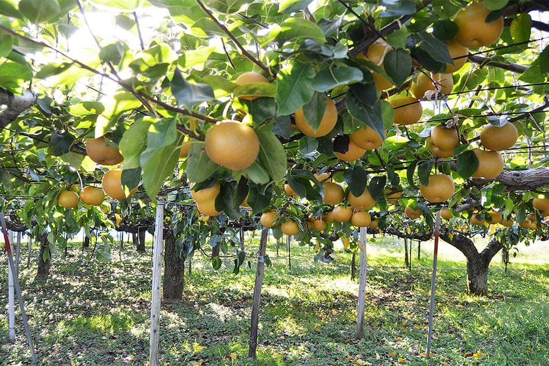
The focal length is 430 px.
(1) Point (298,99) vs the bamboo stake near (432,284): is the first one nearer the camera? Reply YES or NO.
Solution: YES
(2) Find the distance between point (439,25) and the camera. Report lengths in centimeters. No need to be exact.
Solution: around 117cm
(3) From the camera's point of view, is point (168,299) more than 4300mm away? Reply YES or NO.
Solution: YES
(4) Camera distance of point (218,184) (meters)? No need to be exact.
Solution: around 1.38m
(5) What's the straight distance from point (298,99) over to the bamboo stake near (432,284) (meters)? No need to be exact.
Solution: around 4.00m
